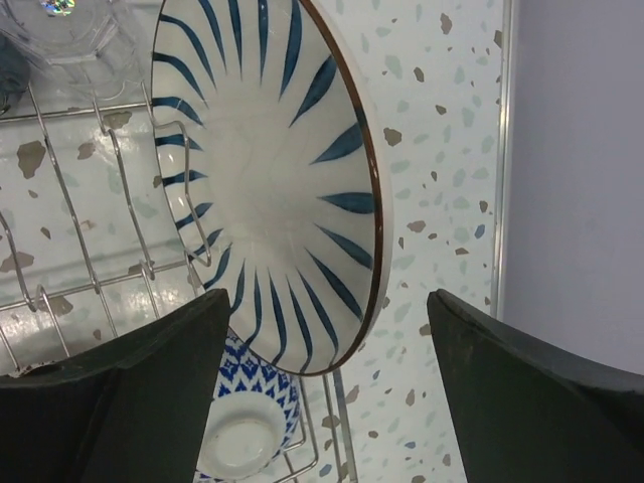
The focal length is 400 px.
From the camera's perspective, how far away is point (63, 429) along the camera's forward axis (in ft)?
0.20

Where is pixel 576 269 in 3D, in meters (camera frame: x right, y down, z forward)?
(0.253, 0.022, 0.404)

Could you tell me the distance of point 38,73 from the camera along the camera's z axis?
246 mm

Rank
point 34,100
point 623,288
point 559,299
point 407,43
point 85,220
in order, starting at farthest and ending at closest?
1. point 559,299
2. point 623,288
3. point 407,43
4. point 85,220
5. point 34,100

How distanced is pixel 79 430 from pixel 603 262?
0.44m

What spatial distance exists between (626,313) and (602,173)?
13.3 centimetres

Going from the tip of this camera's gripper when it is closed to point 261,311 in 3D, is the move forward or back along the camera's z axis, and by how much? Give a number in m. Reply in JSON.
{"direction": "forward", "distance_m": 0.087}

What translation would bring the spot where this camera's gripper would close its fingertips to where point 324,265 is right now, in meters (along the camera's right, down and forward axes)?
(-0.001, -0.010, 0.030)

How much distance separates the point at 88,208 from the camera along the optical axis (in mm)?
274

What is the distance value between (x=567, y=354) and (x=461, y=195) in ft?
1.08

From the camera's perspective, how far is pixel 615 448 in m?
0.06

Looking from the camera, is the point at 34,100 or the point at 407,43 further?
the point at 407,43

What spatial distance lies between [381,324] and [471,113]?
0.22 meters

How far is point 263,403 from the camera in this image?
0.28m

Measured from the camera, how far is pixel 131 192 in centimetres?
28.2

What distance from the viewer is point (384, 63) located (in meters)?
0.33

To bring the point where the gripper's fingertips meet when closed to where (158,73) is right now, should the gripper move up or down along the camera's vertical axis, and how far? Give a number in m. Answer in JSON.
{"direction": "up", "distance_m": 0.120}

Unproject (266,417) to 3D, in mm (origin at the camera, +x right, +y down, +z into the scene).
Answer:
(-45, 119, 278)

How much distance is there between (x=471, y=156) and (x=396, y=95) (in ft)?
0.34

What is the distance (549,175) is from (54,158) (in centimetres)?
44.2

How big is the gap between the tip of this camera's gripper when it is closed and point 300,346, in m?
0.07

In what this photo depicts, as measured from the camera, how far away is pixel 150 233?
0.961 ft

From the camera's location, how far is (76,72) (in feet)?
0.68

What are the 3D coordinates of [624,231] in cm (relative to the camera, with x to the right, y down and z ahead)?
(26.7, -1.4, 35.5)

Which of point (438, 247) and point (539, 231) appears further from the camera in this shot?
point (539, 231)

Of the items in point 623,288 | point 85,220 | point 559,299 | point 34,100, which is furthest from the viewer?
point 559,299

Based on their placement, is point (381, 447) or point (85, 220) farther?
point (381, 447)
